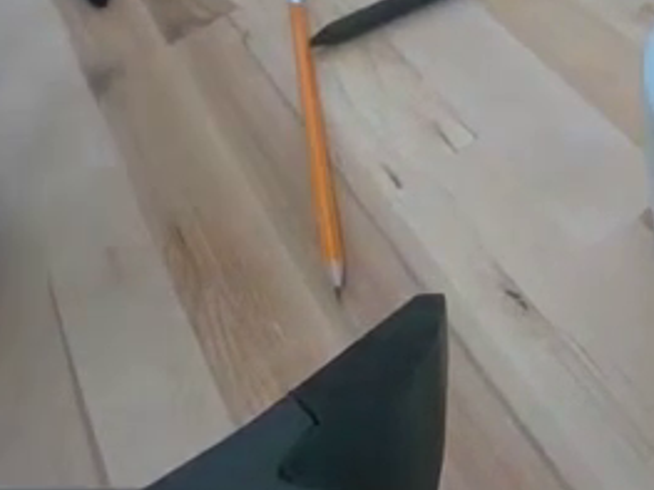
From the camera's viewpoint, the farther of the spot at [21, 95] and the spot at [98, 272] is the spot at [21, 95].
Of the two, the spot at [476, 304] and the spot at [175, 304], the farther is the spot at [175, 304].
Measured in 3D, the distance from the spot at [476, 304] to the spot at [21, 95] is 0.280 m.
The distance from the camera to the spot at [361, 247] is 0.313 m.
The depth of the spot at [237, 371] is 0.303 m.
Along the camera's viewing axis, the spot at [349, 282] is 0.306 m out.
